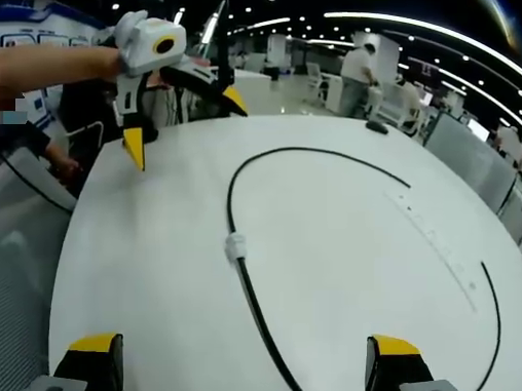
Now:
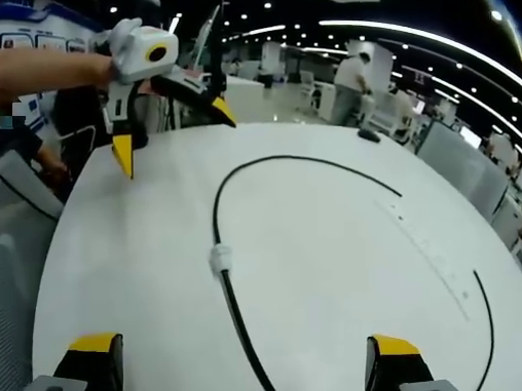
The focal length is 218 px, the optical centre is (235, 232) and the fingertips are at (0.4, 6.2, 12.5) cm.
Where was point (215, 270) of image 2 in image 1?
[231, 258]
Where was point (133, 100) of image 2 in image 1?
[141, 93]
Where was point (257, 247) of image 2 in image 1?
[271, 236]
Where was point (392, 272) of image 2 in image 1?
[400, 262]
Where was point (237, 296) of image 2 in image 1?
[253, 282]
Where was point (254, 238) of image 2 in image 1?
[268, 227]
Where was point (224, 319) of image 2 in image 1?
[240, 306]
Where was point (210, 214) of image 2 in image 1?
[223, 204]
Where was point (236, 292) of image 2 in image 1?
[252, 279]
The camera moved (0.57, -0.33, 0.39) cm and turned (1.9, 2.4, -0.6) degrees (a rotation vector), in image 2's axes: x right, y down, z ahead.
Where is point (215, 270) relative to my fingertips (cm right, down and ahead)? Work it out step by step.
Match in image 1: (231, 258)
Lens distortion: small
With the camera's turn undone = (231, 258) rotated by (-1.9, -2.4, 0.6) degrees = (222, 265)
Disparity in x = 222 − 215 = 7 px, too small to triangulate
Estimated depth ≈ 24.2 cm
Right of the camera = (x − centre x) × depth / focal length = (215 − 235) × 24.2 / 218 = -2.2 cm
Down from the camera = (y − centre y) × depth / focal length = (270 − 232) × 24.2 / 218 = 4.2 cm
Offset = (right, down, depth) − fingertips = (-2.2, 4.2, 24.2) − (0.4, 6.2, 12.5) = (-2.6, -2.0, 11.7) cm
Between the fingers? no
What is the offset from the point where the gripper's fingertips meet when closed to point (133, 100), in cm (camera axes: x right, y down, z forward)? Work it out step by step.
Match in image 1: (141, 93)
Lens distortion: too large to triangulate
Estimated depth ≈ 20.7 cm
Right of the camera ≈ -12.4 cm
Down from the camera ≈ -16.1 cm
Offset = (right, down, depth) − fingertips = (-12.4, -16.1, 20.7) − (0.4, 6.2, 12.5) = (-12.8, -22.3, 8.2) cm
Between the fingers? no
